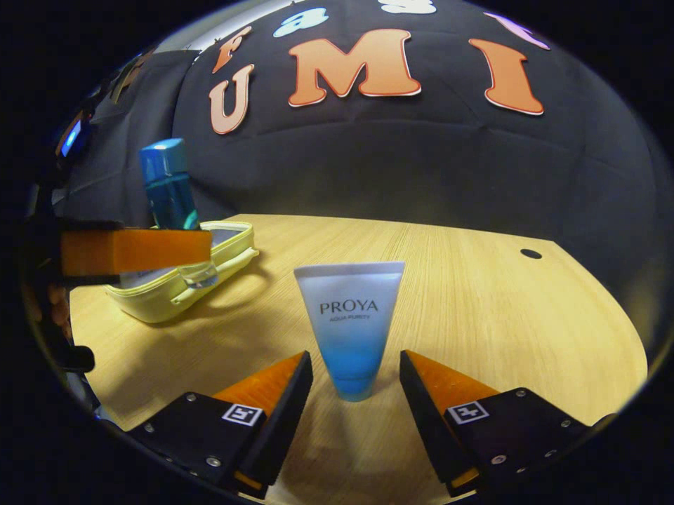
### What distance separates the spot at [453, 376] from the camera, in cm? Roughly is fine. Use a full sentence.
The spot at [453, 376] has a depth from the camera of 9 cm.

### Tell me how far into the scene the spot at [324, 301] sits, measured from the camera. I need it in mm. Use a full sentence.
Seen from the camera, the spot at [324, 301] lies at a depth of 105 mm.

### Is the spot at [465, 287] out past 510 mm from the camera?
no

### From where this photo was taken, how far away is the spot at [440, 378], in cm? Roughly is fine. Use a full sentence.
The depth of the spot at [440, 378] is 10 cm.

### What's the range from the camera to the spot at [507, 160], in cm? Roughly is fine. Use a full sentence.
The spot at [507, 160] has a depth from the camera of 36 cm.

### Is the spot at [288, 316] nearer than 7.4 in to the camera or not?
no

